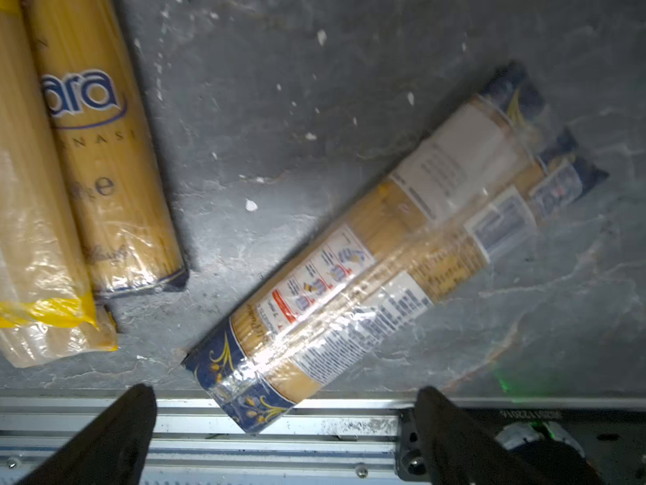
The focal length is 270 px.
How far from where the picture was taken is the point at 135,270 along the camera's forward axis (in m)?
0.15

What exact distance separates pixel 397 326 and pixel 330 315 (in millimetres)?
43

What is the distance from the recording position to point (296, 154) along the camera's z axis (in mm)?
168

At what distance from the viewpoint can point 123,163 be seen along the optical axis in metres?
0.14

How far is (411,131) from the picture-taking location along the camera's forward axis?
16.9cm

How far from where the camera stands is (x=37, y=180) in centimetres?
11.7

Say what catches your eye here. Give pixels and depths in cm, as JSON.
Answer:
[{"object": "navy-ended spaghetti pack", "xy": [354, 273], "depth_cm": 16.5}]

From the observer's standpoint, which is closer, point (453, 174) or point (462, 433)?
point (462, 433)

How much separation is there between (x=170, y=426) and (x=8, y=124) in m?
0.25

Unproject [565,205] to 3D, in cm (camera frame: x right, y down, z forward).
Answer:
(12.7, -1.9, 16.4)

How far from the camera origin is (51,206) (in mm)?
124

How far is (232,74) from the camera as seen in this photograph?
0.493 feet

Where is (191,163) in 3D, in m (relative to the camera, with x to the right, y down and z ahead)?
(-0.085, -0.048, 0.163)

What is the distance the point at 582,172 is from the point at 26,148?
0.28m

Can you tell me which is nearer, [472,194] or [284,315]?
[472,194]

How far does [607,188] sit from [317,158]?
6.90 inches

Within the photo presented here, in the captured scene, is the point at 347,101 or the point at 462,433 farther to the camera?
the point at 347,101

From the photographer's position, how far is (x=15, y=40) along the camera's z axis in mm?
103
